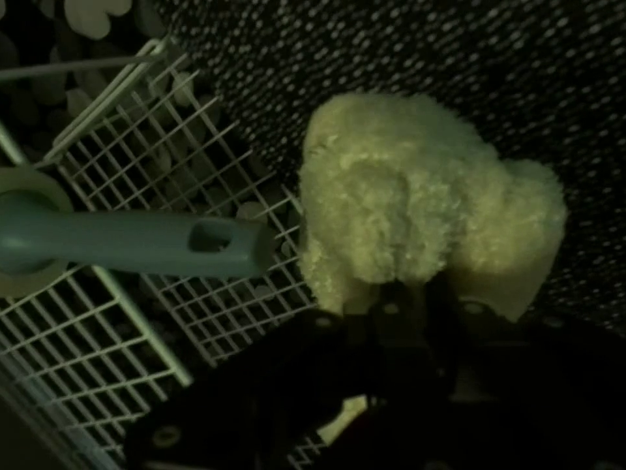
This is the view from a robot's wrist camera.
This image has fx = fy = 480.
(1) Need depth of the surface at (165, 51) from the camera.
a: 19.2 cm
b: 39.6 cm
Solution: b
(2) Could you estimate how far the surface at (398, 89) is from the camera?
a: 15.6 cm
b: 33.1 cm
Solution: b
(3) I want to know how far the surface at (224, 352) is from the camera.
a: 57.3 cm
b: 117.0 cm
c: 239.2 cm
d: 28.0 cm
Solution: a
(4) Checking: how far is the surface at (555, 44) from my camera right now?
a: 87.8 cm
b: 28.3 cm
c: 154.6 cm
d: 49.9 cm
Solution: b
